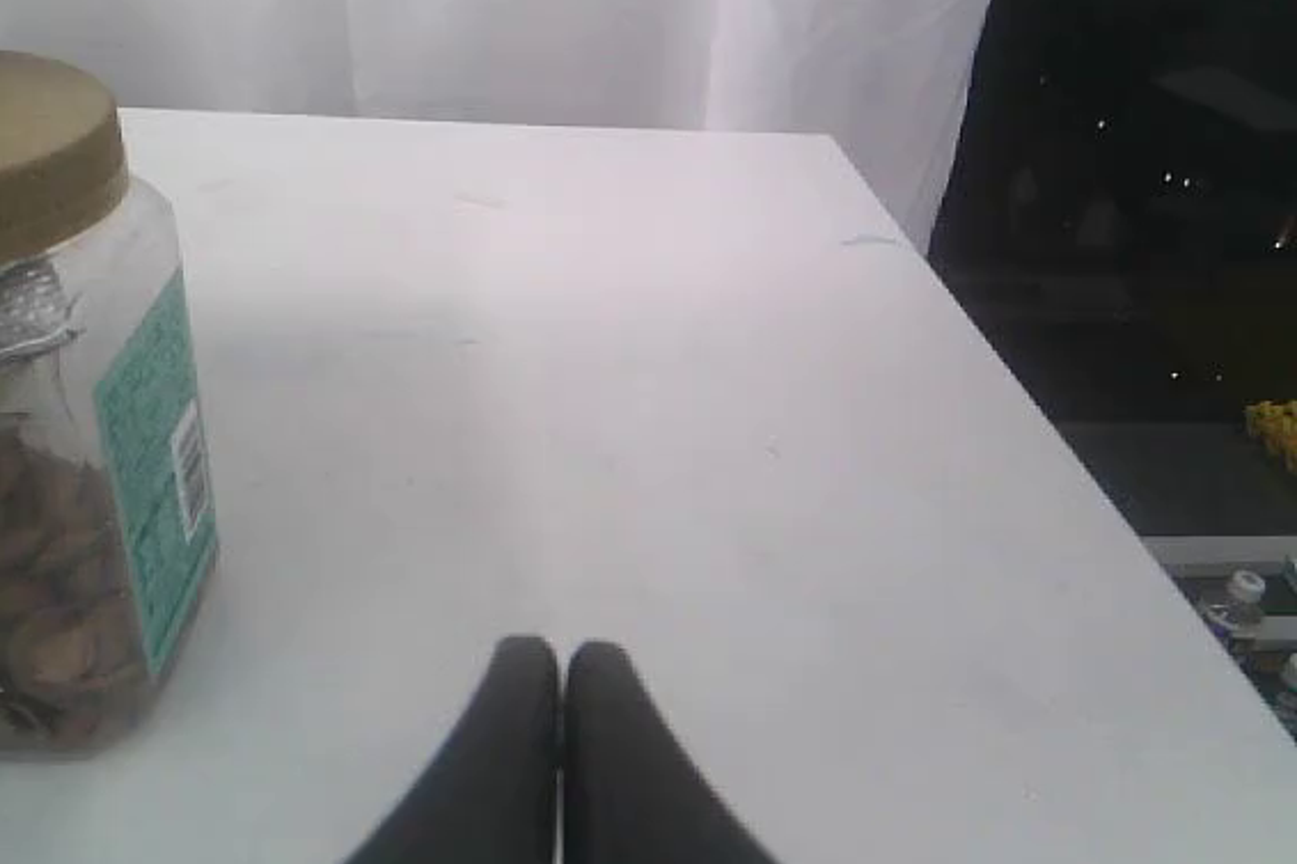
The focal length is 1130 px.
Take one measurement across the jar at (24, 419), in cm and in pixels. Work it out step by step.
True size: about 17.7 cm
Edges: (24, 56), (24, 752)
Size in pixels = 752 - 56 = 696 px
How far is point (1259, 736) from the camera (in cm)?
33.0
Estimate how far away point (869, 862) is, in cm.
29.0
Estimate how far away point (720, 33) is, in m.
0.79
